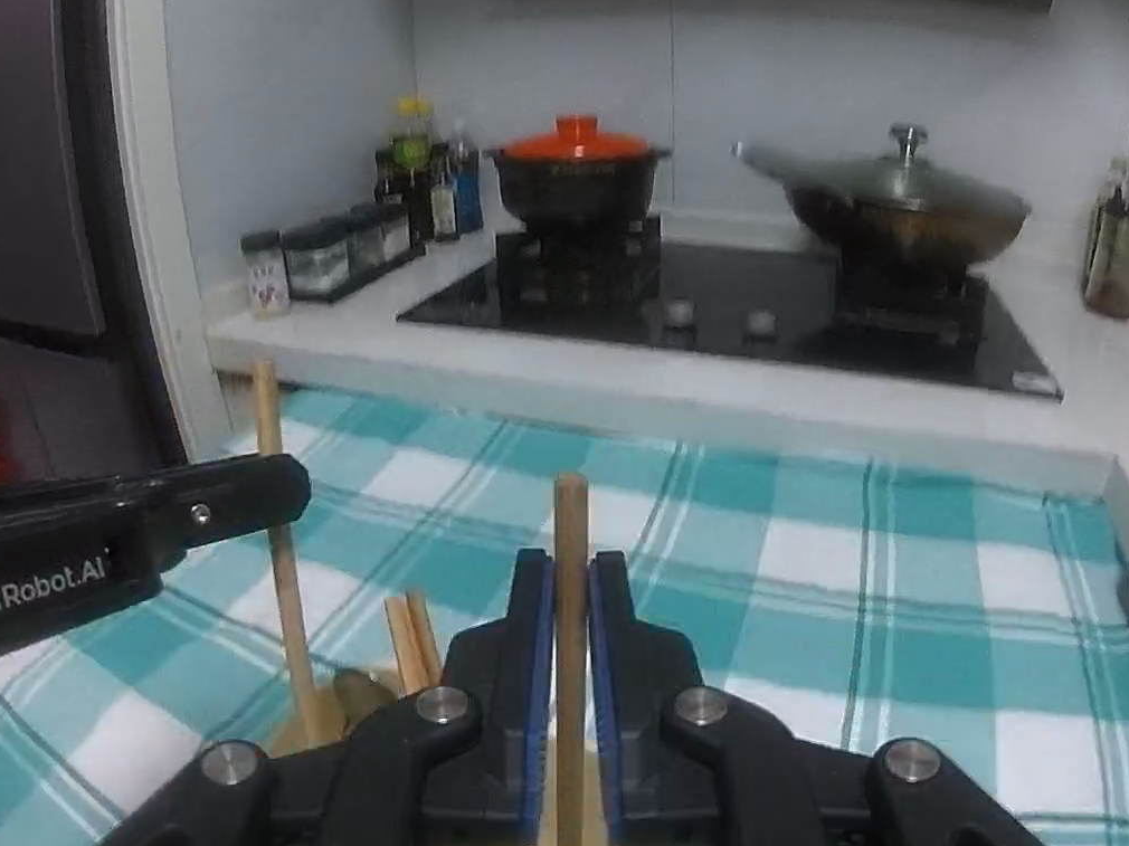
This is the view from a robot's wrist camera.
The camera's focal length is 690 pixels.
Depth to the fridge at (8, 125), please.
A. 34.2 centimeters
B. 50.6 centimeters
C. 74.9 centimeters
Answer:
C
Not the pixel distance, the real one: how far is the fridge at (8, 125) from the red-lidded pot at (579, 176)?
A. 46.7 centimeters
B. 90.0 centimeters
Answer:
B
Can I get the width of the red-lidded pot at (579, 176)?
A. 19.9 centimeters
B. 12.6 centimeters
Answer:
A
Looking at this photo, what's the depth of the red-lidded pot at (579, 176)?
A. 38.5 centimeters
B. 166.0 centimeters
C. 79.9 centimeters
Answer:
C
